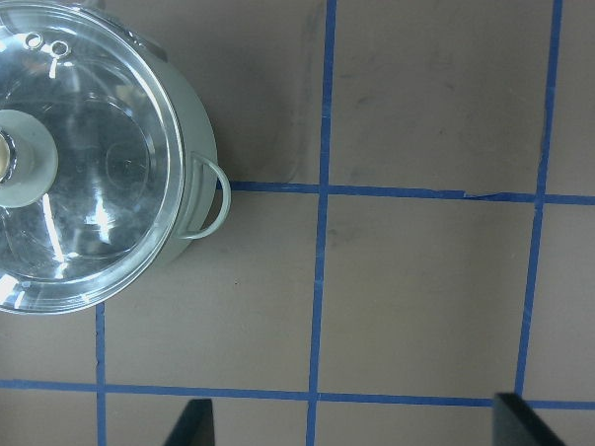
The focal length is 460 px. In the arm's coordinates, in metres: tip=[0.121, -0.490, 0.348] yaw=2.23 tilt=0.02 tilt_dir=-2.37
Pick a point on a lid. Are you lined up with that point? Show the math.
Lid: pixel (90, 157)
Spot straight below the gripper: (327, 265)
Offset right in the image ≈ -0.202 m
Offset up in the image ≈ 0.111 m
Image right, in the arm's axes = (cos(yaw), sin(yaw)) = (cos(2.23), sin(2.23)) = (-0.612, 0.790)
Image up, in the arm's axes = (-sin(yaw), cos(yaw)) = (-0.790, -0.612)
Move = offset right · image right + offset up · image up = -0.202 · (-0.612, 0.790) + 0.111 · (-0.790, -0.612) = (0.036, -0.228) m
Goal = tip + move = (0.121, -0.490) + (0.036, -0.228) = (0.157, -0.718) m
Distance to move = √(0.036² + (-0.228)²) = 0.231 m
Lined up (within 0.02 m)? 0.231 ≥ 0.02, so no
